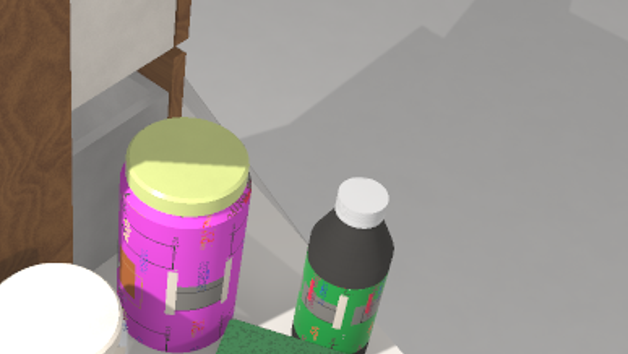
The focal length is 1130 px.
The surface at x=184, y=312 is how far from the surface at x=205, y=325? Tell me briefly.
Answer:
2.4 centimeters
Estimate the real-world distance between the surface at x=317, y=244 and the surface at x=21, y=325. Tell me briefly.
Answer:
Estimated: 18.6 centimeters.
How far apart, point to point, are the surface at x=106, y=335 and the surface at x=211, y=215? Tell me briefly.
Answer:
Close to 9.4 centimeters.
How far off is the surface at x=106, y=335 from whoever took this picture? Tell me briefly.
Answer:
About 62.1 centimeters from the camera.
The surface at x=205, y=325 — depth? Tell me briefly.
Answer:
The depth is 72.6 centimeters.
